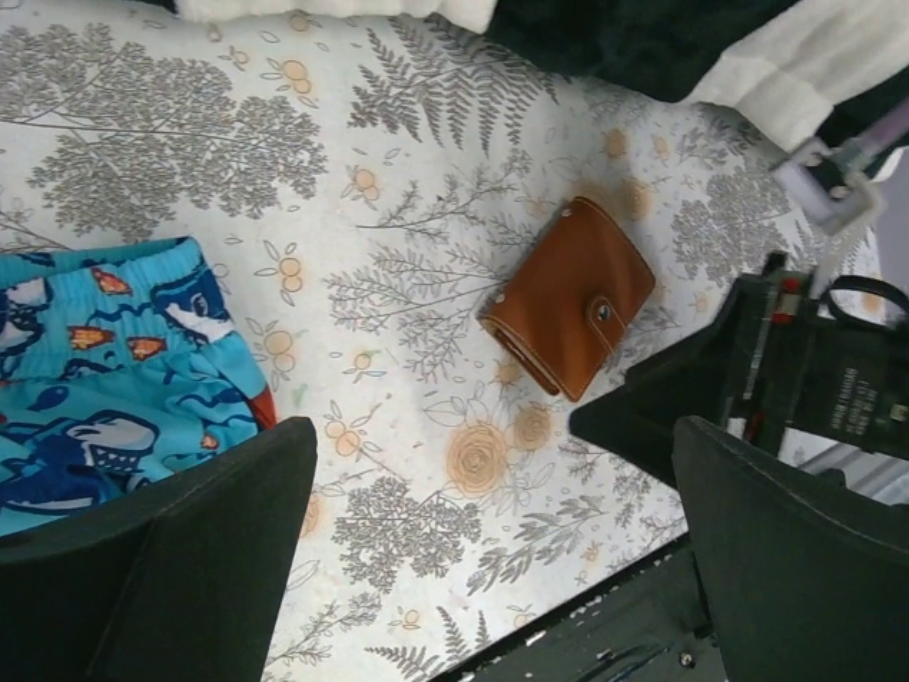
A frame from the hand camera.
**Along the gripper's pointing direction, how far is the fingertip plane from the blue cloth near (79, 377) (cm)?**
Around 5.4 centimeters.

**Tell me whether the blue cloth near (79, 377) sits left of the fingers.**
Yes.

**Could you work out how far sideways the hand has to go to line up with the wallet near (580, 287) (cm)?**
Right 4.7 centimeters.

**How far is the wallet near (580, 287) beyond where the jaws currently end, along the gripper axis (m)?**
Around 0.182 meters.

